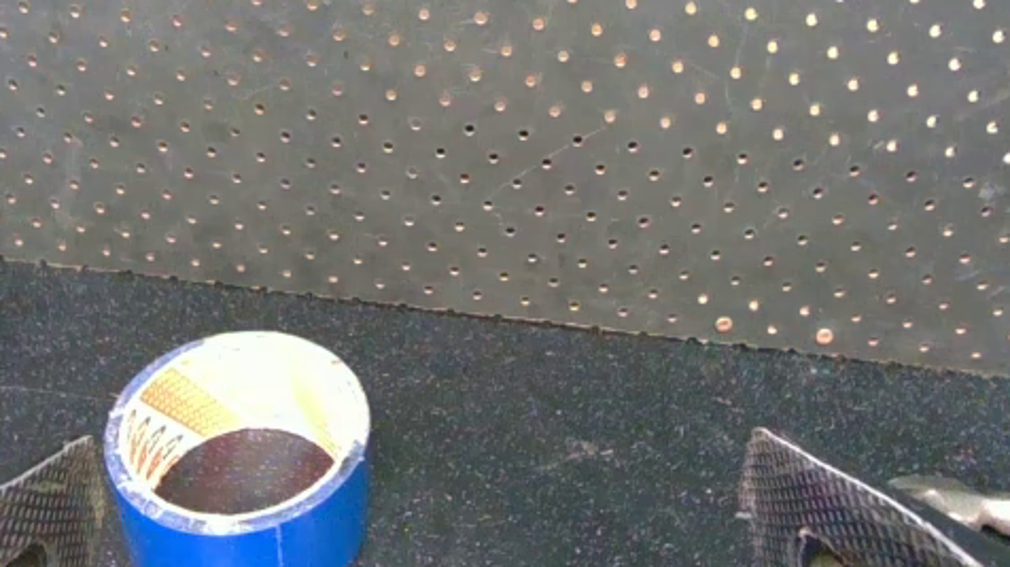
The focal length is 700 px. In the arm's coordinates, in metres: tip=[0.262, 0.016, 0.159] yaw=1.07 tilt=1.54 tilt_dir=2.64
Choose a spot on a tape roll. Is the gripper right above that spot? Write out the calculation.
Tape roll: pixel (240, 464)
Where the gripper would land: below the picture
Error right in the picture ≈ -0.067 m
Error up in the picture ≈ 0.126 m
Picture right, in the arm's axes = (cos(yaw), sin(yaw)) = (cos(1.07), sin(1.07)) = (0.480, 0.877)
Picture up, in the arm's axes = (-sin(yaw), cos(yaw)) = (-0.877, 0.480)
Move = error right × picture right + error up × picture up = -0.067 × (0.480, 0.877) + 0.126 × (-0.877, 0.480) = (-0.143, 0.002) m
Goal = tip + move = (0.262, 0.016) + (-0.143, 0.002) = (0.119, 0.018) m
Distance to move = √((-0.143)² + 0.002²) = 0.143 m
Lined up (within 0.02 m)? 0.143 ≥ 0.02, so no
